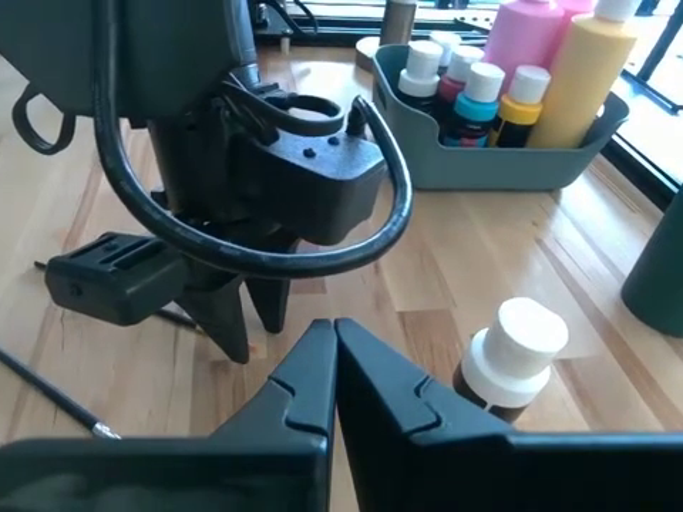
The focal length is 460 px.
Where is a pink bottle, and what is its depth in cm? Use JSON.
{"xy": [525, 33], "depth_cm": 36.1}
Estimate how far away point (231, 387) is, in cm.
26.3
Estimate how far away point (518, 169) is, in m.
0.391
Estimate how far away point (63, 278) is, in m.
0.184
